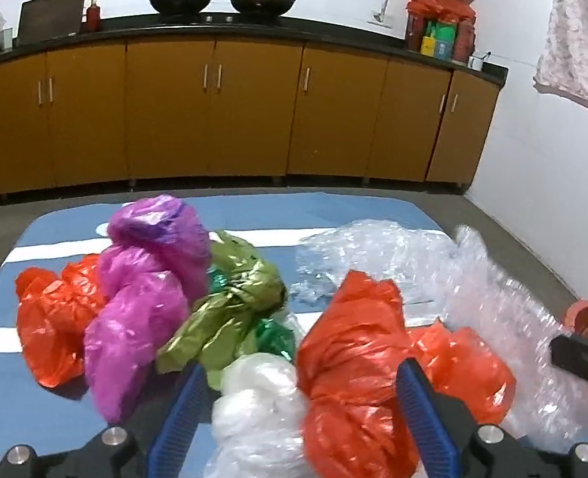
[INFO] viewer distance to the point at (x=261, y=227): 40 centimetres
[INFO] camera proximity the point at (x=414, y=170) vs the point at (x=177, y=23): the point at (x=177, y=23)
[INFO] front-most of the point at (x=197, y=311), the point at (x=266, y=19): the point at (x=197, y=311)
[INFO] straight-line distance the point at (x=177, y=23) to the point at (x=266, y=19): 43 centimetres
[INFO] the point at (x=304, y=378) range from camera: 15 centimetres
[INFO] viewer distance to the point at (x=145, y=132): 143 centimetres
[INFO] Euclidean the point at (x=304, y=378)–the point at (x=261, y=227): 26 centimetres
